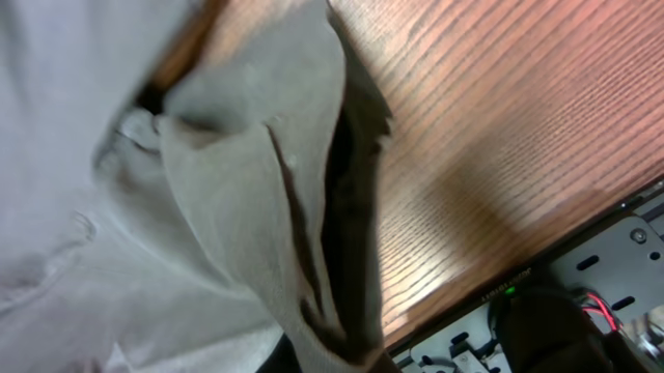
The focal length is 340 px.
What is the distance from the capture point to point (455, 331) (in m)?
0.254

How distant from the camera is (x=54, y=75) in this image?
287mm

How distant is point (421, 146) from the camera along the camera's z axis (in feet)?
0.891

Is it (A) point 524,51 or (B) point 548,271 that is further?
(B) point 548,271

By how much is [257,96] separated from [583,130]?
243mm

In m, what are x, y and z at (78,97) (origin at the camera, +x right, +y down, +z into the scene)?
(-0.217, -0.075, 0.288)

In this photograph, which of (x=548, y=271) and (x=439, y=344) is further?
(x=439, y=344)

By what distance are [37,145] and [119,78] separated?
112 millimetres

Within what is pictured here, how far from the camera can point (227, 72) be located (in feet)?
0.864

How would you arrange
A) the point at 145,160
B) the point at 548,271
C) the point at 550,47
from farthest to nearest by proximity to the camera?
the point at 145,160 > the point at 548,271 > the point at 550,47

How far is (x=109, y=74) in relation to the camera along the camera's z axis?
27.8 centimetres

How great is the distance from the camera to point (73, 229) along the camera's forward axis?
0.321 metres

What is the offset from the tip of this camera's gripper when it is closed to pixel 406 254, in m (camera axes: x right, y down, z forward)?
(0.068, 0.026, 0.201)

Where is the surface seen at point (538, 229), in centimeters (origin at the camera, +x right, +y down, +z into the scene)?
(16.8, 3.6, 26.8)

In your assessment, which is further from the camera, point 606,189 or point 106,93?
point 106,93

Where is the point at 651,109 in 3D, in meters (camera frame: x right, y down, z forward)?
(0.226, -0.053, 0.234)

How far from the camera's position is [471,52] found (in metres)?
0.248

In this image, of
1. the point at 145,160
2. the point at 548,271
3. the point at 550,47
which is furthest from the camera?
the point at 145,160

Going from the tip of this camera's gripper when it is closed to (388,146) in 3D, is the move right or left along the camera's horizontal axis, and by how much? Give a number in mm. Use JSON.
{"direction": "right", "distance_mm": 49}

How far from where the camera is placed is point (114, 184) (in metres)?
0.294

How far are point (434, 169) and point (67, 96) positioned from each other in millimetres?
319

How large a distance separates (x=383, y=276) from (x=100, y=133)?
0.281 meters

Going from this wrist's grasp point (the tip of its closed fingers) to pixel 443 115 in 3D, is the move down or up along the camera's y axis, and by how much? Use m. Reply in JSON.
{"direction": "up", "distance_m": 0.089}

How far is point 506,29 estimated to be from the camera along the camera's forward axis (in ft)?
0.789

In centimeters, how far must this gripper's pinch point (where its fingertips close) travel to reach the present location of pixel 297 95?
18.1

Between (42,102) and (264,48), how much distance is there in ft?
0.691

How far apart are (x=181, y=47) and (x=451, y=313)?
31.2 centimetres
